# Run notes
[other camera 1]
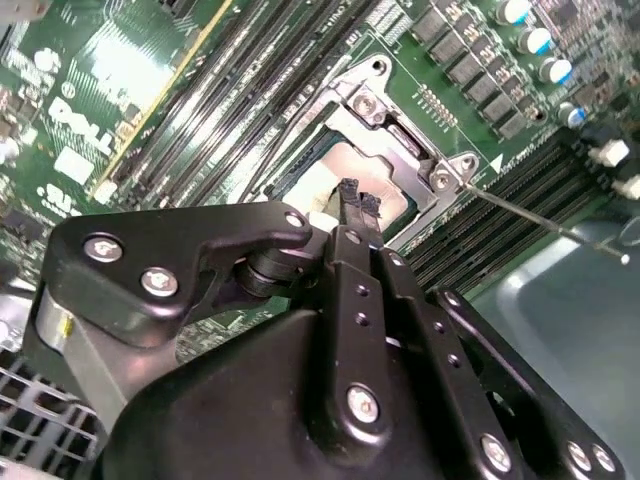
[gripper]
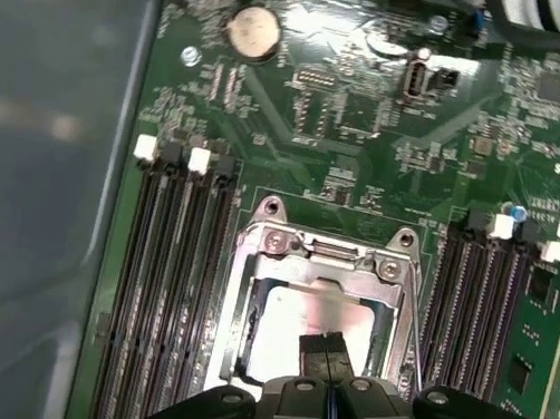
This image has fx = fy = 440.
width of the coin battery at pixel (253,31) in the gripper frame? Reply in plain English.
The coin battery at pixel (253,31) in the gripper frame: about 21 millimetres.
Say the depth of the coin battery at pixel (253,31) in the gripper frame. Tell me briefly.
Somewhere near 173 millimetres.
